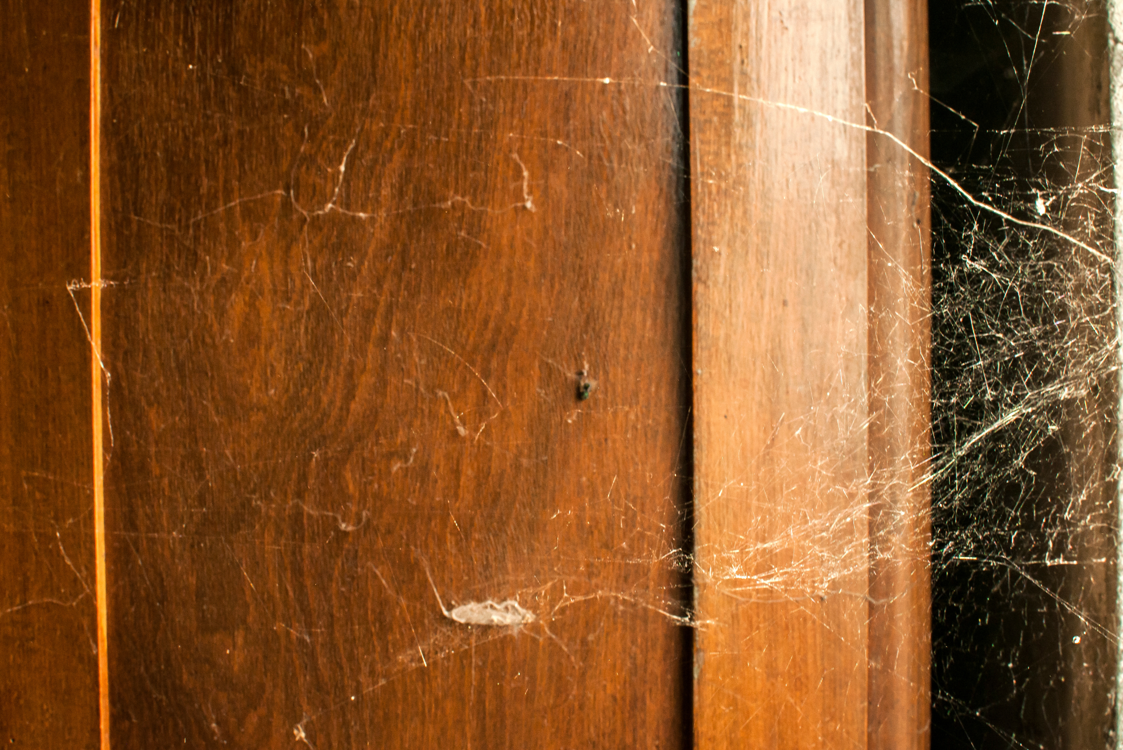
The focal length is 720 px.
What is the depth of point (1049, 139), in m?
0.222
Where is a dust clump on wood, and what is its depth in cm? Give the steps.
Pixel: (485, 611)
Edge pixels: (437, 602), (534, 620)
Span in pixels = √((534 − 437)² + (620 − 602)²) = 99 px
Physical span ≈ 2.7 cm
Depth = focal length × physical span / span in pixels = 720 × 2.7 / 99 = 19.6 cm
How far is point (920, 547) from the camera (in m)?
0.223
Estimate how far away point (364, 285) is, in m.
0.195
